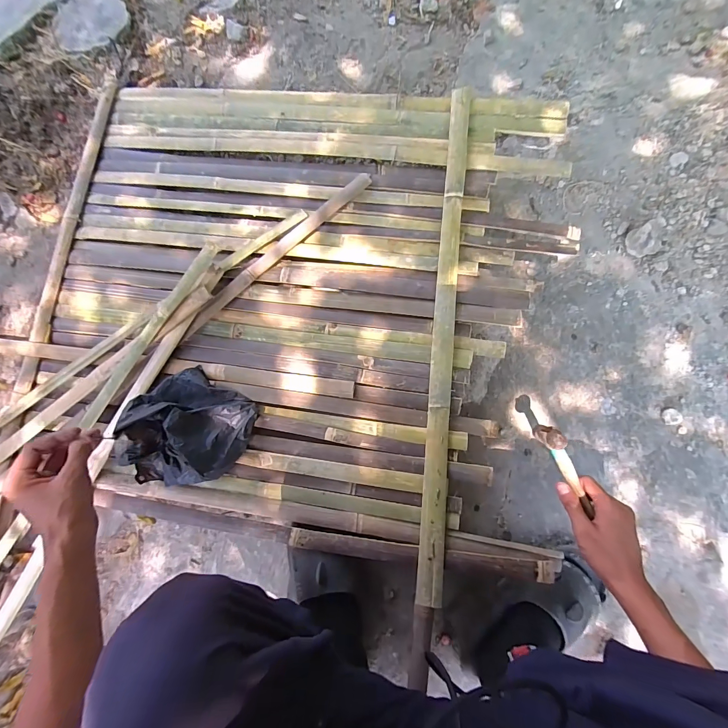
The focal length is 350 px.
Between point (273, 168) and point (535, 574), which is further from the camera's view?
point (273, 168)

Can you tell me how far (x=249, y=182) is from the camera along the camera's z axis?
73.1cm

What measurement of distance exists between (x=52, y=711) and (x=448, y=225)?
2.681 ft

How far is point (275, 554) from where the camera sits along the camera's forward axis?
655 millimetres

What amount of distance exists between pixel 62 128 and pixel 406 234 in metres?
0.876

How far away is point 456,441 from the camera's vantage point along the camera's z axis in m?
0.586

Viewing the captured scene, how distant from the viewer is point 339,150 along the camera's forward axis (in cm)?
71.5

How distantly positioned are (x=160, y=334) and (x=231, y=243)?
0.225 m

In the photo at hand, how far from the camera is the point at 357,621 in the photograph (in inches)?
22.90

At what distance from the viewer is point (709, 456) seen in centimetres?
66.2

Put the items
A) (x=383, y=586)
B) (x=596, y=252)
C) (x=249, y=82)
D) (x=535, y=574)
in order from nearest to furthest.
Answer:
(x=535, y=574)
(x=383, y=586)
(x=596, y=252)
(x=249, y=82)

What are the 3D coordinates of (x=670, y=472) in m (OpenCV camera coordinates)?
(0.588, 0.209, 0.660)

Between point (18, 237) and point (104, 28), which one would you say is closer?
point (18, 237)

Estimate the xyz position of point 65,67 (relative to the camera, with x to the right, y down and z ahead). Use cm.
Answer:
(-72.4, -71.7, 85.7)

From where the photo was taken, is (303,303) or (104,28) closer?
(303,303)

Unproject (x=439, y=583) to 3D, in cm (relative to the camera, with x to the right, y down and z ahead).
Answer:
(12.1, 35.4, 54.7)

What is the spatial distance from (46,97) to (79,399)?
2.446 ft

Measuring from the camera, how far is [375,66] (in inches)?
35.38

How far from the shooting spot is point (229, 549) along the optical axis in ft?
2.167

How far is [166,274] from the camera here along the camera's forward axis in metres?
0.740

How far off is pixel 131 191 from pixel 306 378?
59.3 centimetres

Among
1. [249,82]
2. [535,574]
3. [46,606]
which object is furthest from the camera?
[249,82]

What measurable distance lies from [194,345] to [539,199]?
2.579 feet
